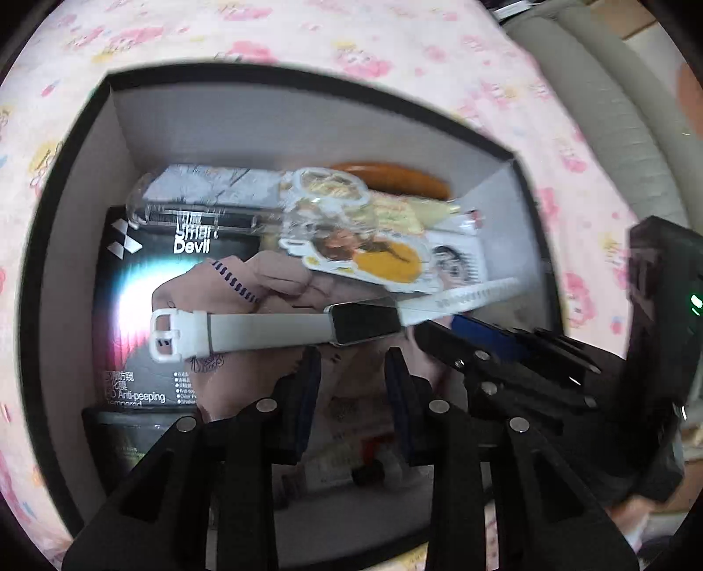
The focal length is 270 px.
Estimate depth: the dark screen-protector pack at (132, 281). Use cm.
11.1 cm

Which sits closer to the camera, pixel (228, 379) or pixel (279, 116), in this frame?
pixel (228, 379)

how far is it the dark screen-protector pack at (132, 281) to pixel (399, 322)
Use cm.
15.2 cm

